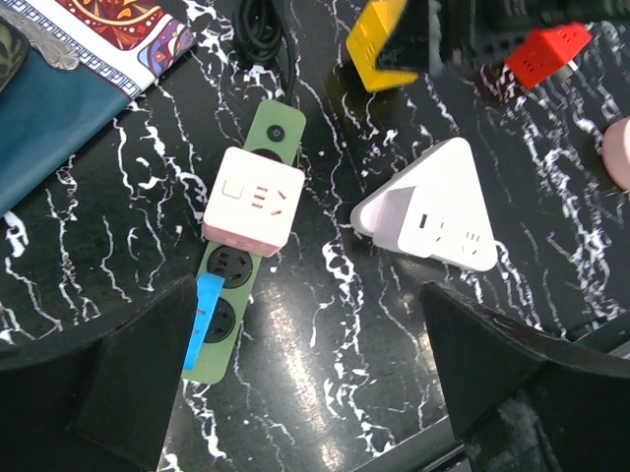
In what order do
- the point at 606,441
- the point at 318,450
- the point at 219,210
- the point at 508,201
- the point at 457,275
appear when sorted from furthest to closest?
the point at 508,201 > the point at 457,275 > the point at 318,450 > the point at 219,210 > the point at 606,441

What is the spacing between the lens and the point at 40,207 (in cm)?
31.0

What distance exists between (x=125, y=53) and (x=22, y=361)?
1.149 ft

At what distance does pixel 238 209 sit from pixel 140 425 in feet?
0.576

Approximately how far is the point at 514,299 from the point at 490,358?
1.216 ft

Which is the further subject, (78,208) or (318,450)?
(318,450)

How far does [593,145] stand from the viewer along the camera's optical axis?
1.607 ft

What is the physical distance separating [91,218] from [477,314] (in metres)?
0.317

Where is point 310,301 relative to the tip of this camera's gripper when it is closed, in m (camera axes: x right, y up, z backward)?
(-0.004, -0.038, -0.208)

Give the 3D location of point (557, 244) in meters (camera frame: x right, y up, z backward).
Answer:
(0.284, -0.006, -0.448)

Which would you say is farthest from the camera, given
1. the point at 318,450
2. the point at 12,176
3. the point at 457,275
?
the point at 457,275

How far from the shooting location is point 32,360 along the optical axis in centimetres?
6.8

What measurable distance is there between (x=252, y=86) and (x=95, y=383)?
0.348m

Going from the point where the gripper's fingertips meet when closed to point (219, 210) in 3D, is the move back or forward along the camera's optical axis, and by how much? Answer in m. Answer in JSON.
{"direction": "forward", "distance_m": 0.108}

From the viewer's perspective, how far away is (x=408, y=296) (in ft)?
1.265

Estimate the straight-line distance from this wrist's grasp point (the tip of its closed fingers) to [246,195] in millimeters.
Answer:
134

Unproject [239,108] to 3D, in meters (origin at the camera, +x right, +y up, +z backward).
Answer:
(-0.074, 0.126, -0.369)

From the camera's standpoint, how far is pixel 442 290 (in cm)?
13.1

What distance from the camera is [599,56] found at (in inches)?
20.48

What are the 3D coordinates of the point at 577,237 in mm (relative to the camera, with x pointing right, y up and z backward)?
(314, 3, -458)

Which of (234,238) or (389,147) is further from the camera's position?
(389,147)

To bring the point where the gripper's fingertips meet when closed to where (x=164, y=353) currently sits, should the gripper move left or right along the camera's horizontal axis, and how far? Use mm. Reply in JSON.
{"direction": "left", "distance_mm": 44}

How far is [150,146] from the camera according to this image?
1.118ft

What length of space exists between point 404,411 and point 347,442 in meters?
0.062

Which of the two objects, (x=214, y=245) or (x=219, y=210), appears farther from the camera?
(x=214, y=245)

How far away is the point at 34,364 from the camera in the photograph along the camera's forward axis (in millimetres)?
65

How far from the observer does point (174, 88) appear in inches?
13.98
